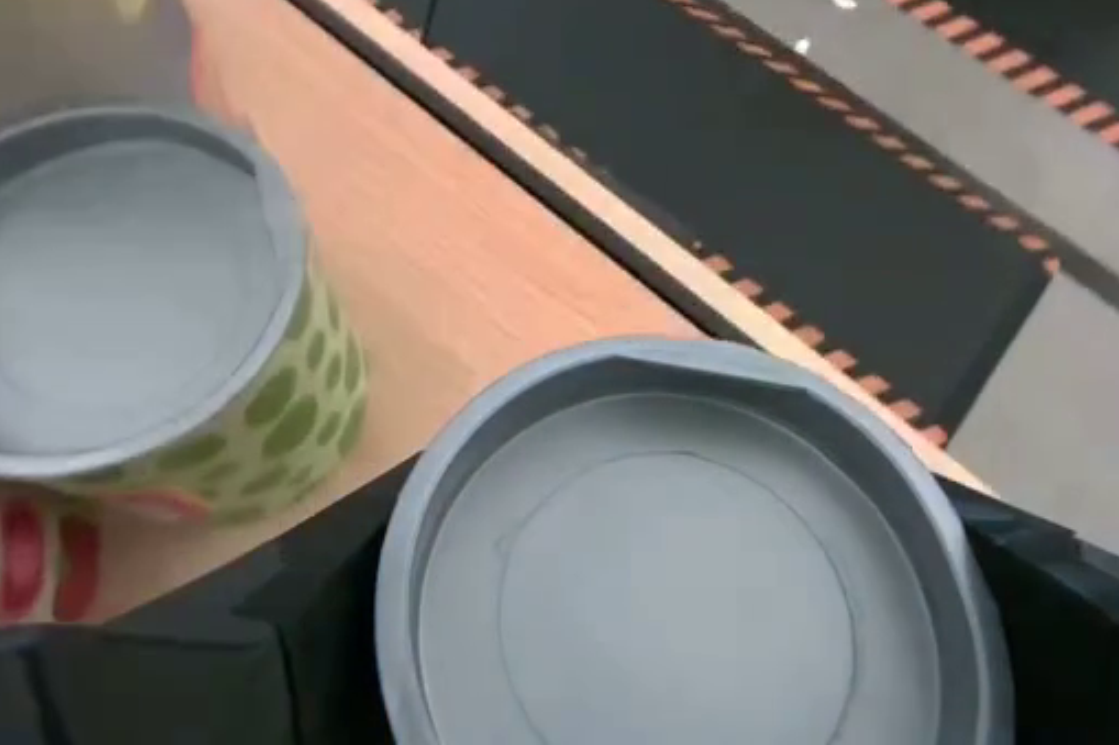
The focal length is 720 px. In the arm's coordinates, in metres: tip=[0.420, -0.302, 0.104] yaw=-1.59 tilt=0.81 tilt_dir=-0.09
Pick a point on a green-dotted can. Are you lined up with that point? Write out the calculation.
Green-dotted can: at (102, 295)
Going straight down, the gripper lands at: (658, 476)
Gap right in the image ~ -0.086 m
Gap up in the image ~ 0.024 m
Image right, in the arm's axes = (cos(yaw), sin(yaw)) = (cos(-1.59), sin(-1.59)) = (-0.019, -1.000)
Image up, in the arm's axes = (-sin(yaw), cos(yaw)) = (1.000, -0.019)
Move = gap right * image right + gap up * image up = -0.086 * (-0.019, -1.000) + 0.024 * (1.000, -0.019) = (0.026, 0.086) m
Target = tip + move = (0.420, -0.302) + (0.026, 0.086) = (0.446, -0.216) m
Length of the move = sqrt(0.026**2 + 0.086**2) = 0.090 m
Lined up (within 0.02 m)? 0.090 >= 0.02, so no
